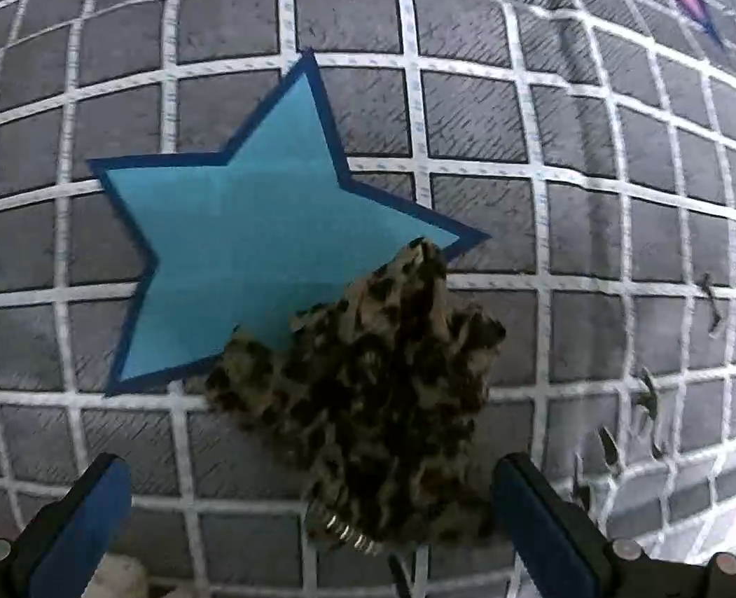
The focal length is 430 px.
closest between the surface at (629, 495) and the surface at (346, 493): surface at (346, 493)
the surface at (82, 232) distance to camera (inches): 4.8
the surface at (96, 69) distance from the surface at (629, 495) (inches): 10.8
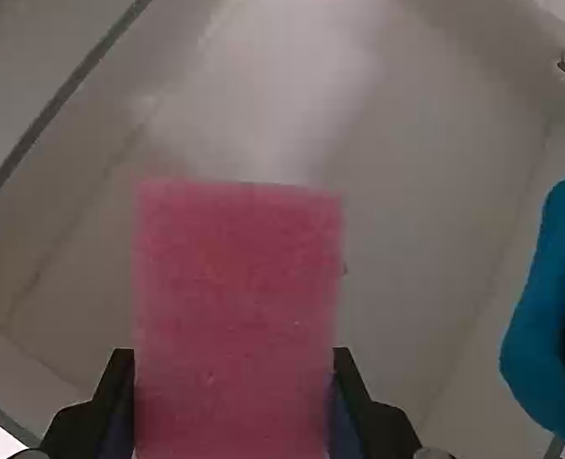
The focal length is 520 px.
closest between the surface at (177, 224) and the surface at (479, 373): surface at (177, 224)
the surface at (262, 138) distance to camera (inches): 9.5
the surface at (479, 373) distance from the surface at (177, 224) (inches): 7.2
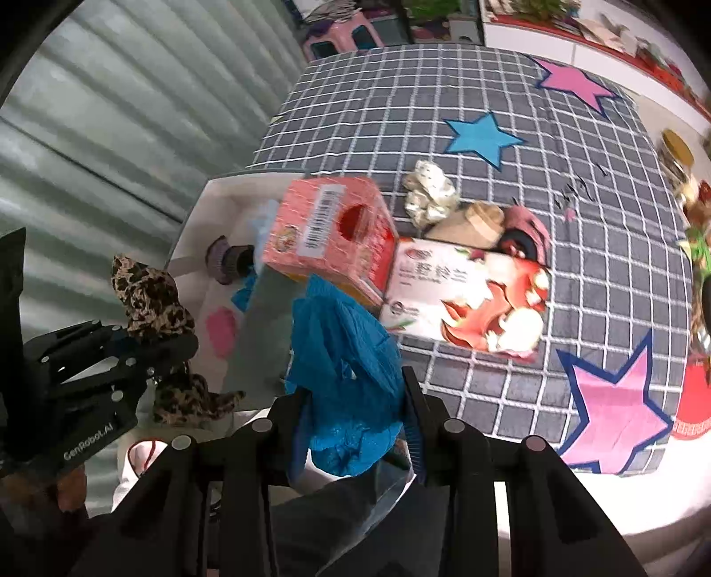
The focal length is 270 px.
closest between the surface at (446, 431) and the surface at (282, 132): surface at (446, 431)
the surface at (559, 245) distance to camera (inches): 10.1
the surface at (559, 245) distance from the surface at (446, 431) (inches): 11.8
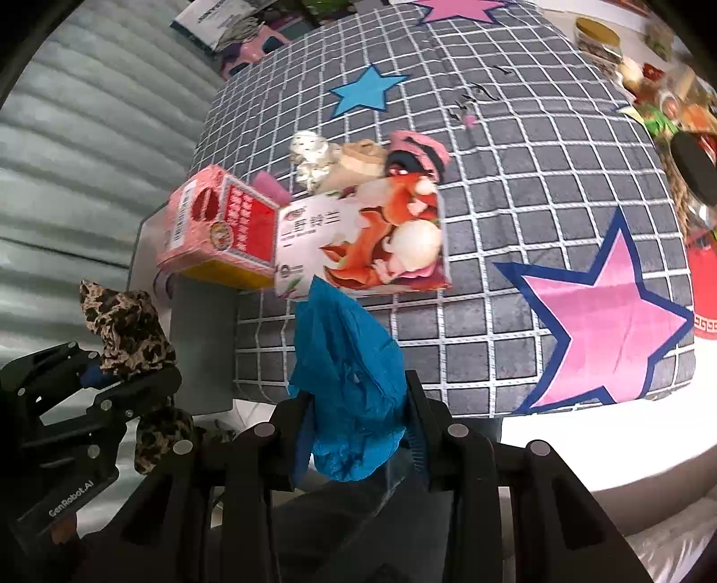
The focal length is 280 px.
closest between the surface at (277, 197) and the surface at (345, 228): surface at (345, 228)
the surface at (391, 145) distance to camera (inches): 9.1
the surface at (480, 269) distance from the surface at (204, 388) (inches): 12.5
